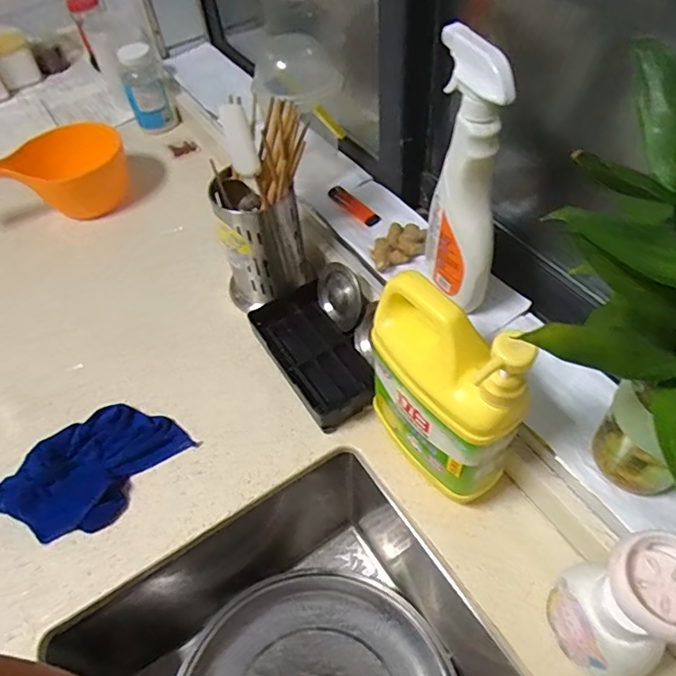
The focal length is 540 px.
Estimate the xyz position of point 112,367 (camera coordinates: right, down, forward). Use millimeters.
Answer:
(-289, 38, 690)

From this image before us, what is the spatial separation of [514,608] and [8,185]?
2.842ft

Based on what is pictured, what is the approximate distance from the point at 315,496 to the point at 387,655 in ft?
0.69

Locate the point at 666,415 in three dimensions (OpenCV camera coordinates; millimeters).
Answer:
(200, 47, 327)

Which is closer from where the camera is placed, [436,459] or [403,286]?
[403,286]

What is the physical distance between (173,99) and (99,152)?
0.28 m

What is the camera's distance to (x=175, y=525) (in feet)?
1.81

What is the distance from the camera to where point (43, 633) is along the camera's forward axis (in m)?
0.50

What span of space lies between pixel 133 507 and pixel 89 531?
48 mm

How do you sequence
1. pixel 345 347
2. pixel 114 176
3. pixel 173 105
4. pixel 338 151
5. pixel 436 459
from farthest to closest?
pixel 173 105 → pixel 114 176 → pixel 338 151 → pixel 345 347 → pixel 436 459

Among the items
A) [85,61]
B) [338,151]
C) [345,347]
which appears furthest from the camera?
[85,61]

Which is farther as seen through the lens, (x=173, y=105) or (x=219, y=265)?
(x=173, y=105)

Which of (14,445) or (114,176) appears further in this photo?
(114,176)

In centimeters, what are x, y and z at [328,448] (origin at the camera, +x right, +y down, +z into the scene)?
(-1.1, 12.4, 60.3)

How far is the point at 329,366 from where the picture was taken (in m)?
0.66

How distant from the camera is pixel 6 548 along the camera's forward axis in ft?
1.79

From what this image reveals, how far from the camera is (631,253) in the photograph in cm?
25.1

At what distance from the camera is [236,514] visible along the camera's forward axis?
561 millimetres

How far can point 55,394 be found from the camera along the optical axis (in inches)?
26.15

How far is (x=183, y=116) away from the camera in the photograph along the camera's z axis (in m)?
1.05

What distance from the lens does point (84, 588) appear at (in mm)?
517

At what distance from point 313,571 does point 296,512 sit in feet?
0.27

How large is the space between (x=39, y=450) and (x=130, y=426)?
0.10 meters
